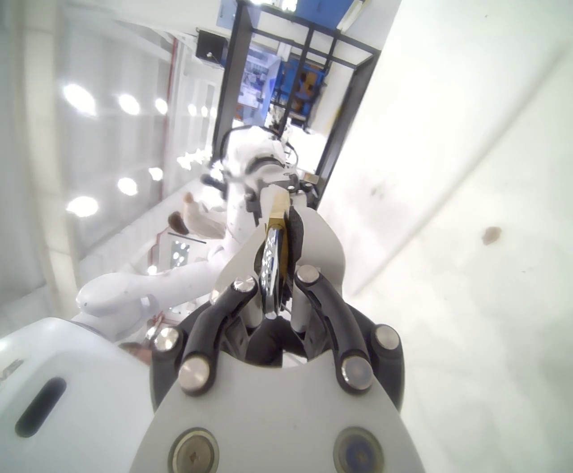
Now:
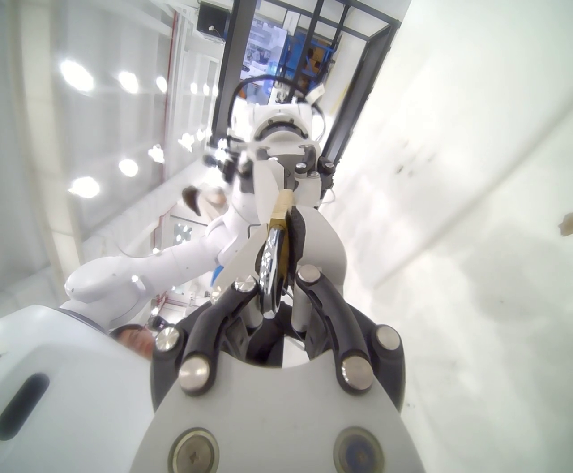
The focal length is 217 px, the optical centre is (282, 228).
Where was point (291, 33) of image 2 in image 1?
[284, 59]
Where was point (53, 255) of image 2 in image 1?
[49, 274]
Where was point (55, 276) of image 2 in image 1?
[51, 295]
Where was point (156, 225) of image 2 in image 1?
[154, 242]
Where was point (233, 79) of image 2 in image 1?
[231, 102]
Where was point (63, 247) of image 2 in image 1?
[60, 266]
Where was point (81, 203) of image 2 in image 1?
[79, 221]
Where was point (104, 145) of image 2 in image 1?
[104, 164]
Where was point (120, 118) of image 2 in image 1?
[120, 138]
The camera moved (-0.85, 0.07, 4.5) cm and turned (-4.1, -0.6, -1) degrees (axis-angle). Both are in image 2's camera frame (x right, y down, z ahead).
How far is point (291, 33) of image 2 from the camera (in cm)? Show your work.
Match in image 1: (284, 59)
Lens distortion: too large to triangulate
Depth: about 353.6 cm
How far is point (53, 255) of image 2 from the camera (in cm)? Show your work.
Match in image 1: (49, 274)
Lens distortion: too large to triangulate
Depth: about 347.7 cm
